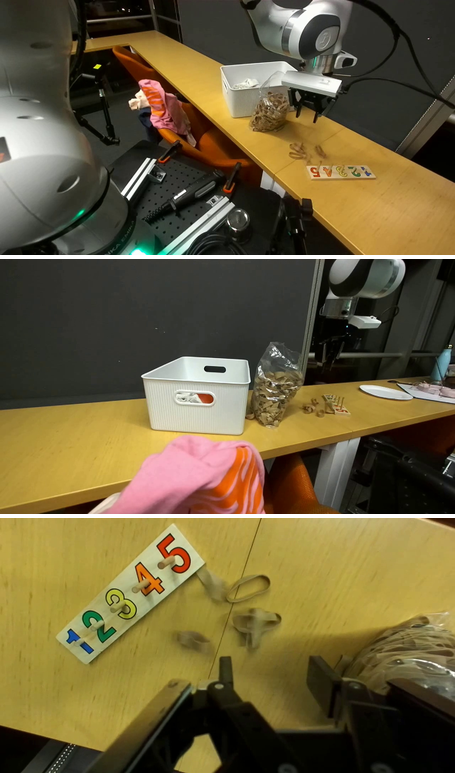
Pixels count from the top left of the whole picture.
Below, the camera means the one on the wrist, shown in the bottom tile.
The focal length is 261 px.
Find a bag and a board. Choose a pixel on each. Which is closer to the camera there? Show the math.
Bag: at (423, 648), depth ≈ 24.4 cm
Board: at (184, 543), depth ≈ 28.5 cm
Compare the depths: 24.4 < 28.5
Answer: bag
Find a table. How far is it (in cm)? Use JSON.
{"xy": [301, 549], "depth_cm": 29.1}
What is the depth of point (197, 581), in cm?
31.2
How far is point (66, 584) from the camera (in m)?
0.322
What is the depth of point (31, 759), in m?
0.443
